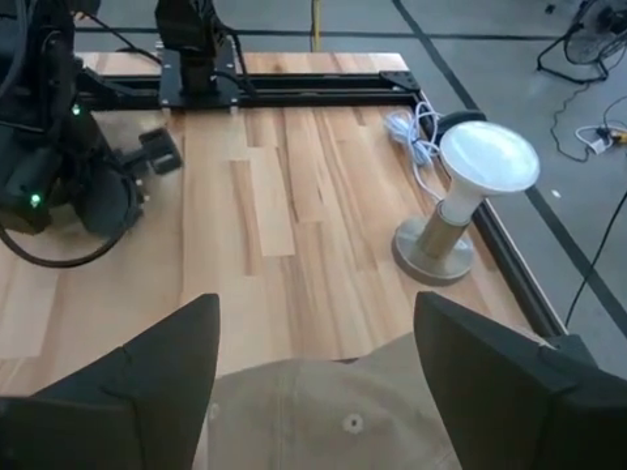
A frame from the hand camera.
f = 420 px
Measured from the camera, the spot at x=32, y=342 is 399 mm away.
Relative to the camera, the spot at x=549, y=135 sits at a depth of 2296 mm.
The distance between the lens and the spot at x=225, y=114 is 678 mm.
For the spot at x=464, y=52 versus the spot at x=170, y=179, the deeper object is the spot at x=464, y=52.
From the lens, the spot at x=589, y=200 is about 1998 mm away.
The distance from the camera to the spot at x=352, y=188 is 602 mm.
